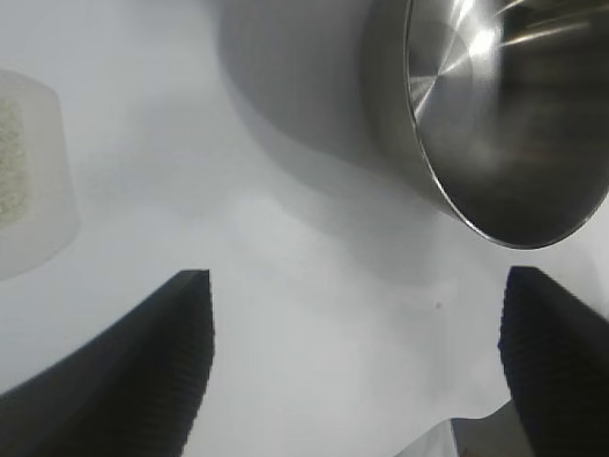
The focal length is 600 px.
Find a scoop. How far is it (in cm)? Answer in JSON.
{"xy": [22, 198], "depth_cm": 27.8}
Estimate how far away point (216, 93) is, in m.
0.331
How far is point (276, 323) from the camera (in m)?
0.366
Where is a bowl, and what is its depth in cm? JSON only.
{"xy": [519, 69], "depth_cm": 42.0}
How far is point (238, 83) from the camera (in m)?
0.340
